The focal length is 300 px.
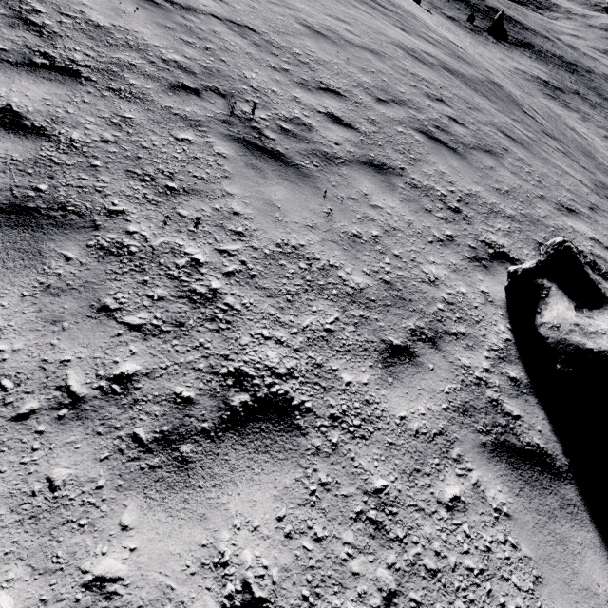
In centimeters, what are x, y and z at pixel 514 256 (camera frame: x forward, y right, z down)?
(450, 311, -71)

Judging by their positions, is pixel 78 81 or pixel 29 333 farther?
pixel 78 81

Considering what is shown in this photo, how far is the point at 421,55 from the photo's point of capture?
1015 centimetres

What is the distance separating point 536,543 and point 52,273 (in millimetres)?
3809

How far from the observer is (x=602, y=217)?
7.43 m

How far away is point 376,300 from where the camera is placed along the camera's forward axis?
2996mm

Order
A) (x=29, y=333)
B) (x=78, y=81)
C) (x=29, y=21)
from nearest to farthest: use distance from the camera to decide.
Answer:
(x=29, y=333)
(x=78, y=81)
(x=29, y=21)

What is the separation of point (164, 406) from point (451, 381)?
2.34 m

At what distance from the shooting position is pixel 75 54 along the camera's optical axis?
3.46 meters

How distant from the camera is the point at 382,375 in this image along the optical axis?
251 centimetres

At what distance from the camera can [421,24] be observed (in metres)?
15.2

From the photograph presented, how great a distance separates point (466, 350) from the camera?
3021 millimetres

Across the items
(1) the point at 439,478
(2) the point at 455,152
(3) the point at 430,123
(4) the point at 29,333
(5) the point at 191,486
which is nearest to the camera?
(5) the point at 191,486

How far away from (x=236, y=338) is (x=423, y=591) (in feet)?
6.20

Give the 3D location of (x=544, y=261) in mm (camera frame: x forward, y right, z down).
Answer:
(3518, 2787, -489)

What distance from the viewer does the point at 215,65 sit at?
4512 mm

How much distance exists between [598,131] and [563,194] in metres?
64.6

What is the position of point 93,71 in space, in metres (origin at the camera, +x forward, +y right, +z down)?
(3.41, -2.36, -2.60)

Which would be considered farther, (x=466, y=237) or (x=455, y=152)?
(x=455, y=152)

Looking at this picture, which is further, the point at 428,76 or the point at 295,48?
the point at 428,76

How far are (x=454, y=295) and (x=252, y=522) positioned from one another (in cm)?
299

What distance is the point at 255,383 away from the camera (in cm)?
210

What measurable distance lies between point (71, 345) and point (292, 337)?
56.4 inches
